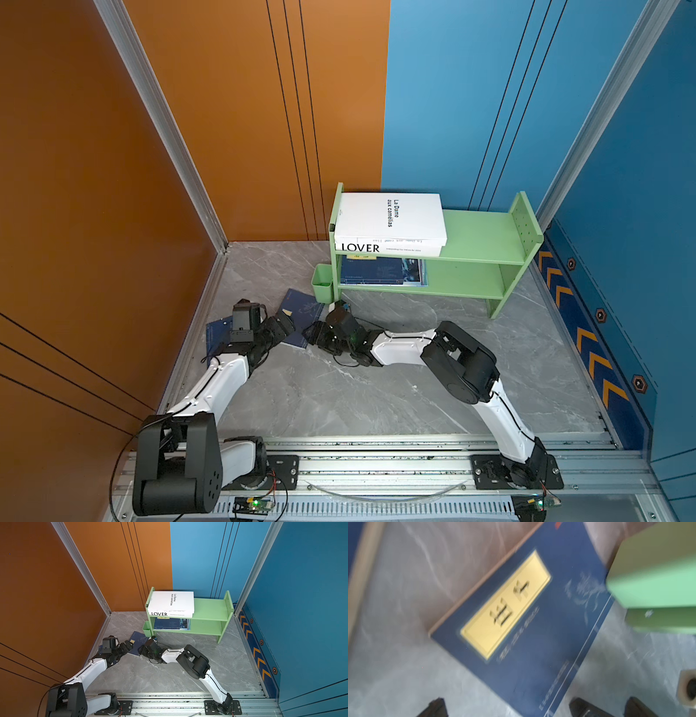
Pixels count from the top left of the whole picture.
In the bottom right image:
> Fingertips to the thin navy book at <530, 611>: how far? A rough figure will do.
Distance from the fingertips to the thin navy book at <530, 611>: 9 cm.
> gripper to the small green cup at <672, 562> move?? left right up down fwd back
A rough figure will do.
To bring the fingertips to the small green cup at <672, 562>, the gripper must move 13 cm right, 4 cm up and 11 cm forward.
